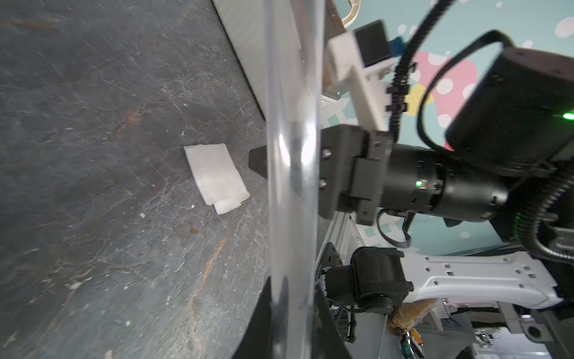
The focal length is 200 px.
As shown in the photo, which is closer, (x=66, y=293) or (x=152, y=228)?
(x=66, y=293)

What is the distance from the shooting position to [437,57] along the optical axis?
17.93 inches

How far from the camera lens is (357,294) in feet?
1.074

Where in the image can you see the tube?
(292,155)

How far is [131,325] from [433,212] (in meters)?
0.259

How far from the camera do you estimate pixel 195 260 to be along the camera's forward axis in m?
0.220

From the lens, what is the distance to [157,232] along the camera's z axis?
0.200 meters

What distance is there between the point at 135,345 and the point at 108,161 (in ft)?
0.491

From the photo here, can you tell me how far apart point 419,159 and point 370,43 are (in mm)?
95

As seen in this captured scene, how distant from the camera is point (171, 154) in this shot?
0.242 metres

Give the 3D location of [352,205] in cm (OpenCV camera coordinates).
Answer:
(4.6, 2.1, 14.6)

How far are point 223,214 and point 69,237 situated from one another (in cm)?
14.3

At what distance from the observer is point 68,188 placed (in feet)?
0.526

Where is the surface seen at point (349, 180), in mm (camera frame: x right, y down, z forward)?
(42, 4, 140)

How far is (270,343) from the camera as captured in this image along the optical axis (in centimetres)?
6.4

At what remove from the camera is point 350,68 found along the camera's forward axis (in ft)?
0.542

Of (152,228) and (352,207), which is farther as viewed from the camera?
(152,228)

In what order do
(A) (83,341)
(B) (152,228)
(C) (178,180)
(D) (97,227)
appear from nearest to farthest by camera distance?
1. (A) (83,341)
2. (D) (97,227)
3. (B) (152,228)
4. (C) (178,180)
